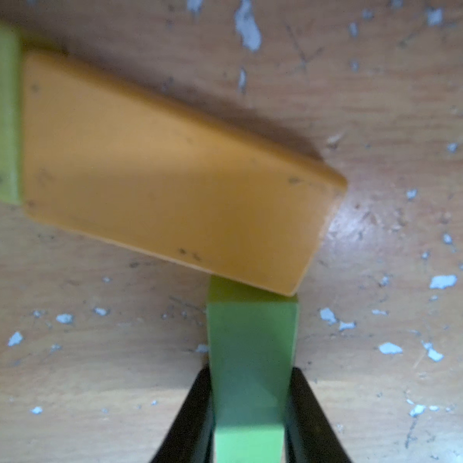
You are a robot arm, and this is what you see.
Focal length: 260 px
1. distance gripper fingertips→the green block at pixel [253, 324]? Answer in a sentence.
The gap is 1.5 inches.
